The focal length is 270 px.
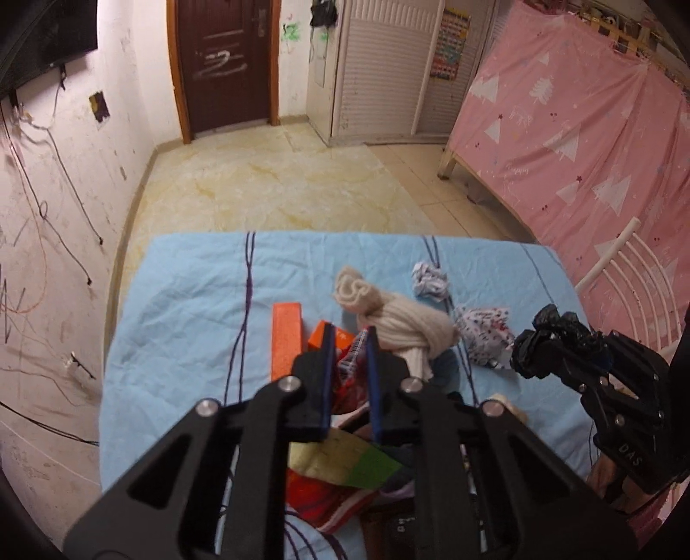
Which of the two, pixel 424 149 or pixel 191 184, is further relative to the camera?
pixel 424 149

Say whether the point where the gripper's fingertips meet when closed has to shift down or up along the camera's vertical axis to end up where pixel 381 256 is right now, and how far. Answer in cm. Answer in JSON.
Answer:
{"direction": "up", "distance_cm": 5.2}

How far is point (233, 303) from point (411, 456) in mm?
194

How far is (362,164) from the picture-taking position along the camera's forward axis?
1787mm

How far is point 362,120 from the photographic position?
180.6 centimetres

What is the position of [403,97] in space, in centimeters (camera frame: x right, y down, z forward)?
(42.0, -136.9, 172.7)

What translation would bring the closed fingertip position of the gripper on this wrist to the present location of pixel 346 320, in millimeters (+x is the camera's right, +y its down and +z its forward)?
(-3, 8, 105)

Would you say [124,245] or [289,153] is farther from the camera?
[289,153]

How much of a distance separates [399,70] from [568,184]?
1.40m

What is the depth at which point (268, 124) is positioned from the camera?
2.10 m

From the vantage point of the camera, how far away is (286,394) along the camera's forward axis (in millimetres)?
73

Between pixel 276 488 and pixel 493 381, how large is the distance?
0.23 metres

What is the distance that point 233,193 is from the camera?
1.47m

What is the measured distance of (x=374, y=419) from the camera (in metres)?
0.07

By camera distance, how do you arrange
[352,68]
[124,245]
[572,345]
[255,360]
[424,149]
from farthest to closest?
[424,149] > [352,68] > [124,245] > [255,360] > [572,345]

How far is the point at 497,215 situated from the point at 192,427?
1875 mm

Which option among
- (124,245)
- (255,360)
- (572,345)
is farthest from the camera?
(124,245)

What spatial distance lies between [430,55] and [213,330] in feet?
7.32

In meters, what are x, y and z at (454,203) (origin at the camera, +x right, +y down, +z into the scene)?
(0.700, -0.457, 1.639)

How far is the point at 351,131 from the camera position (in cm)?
185.7

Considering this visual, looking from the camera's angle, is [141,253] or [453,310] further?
[141,253]

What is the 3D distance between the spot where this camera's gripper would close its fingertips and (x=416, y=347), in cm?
6.7

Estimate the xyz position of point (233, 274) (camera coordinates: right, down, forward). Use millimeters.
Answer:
(-115, 2, 247)

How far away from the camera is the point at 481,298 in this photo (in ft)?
0.88

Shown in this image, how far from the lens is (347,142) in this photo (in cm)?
191.9

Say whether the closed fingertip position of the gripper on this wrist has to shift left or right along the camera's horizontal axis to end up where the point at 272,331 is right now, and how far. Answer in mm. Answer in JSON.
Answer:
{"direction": "left", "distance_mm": 59}

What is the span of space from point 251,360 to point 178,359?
69 mm
